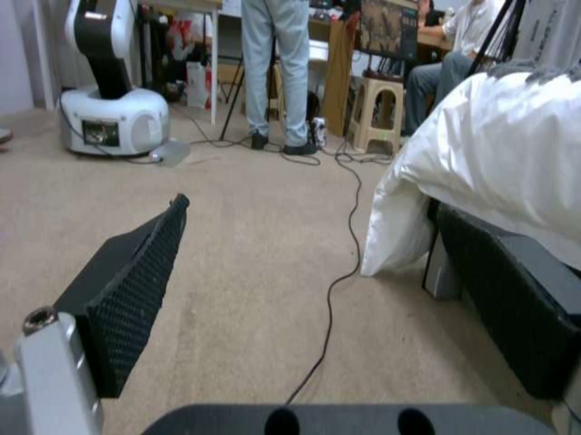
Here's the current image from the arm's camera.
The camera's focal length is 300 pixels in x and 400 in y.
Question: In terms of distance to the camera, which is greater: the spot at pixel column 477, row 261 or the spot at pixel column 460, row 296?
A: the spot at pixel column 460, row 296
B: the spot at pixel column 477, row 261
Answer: A: the spot at pixel column 460, row 296

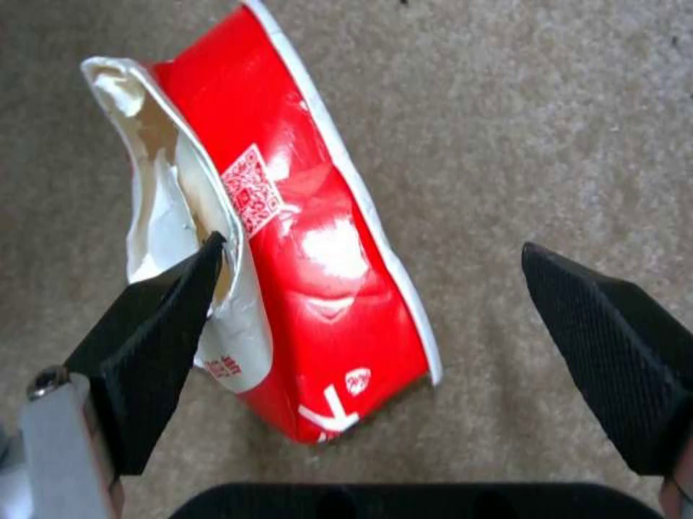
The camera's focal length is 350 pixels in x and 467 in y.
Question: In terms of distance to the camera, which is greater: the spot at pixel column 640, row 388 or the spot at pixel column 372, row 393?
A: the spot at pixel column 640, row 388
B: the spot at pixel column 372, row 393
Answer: B: the spot at pixel column 372, row 393

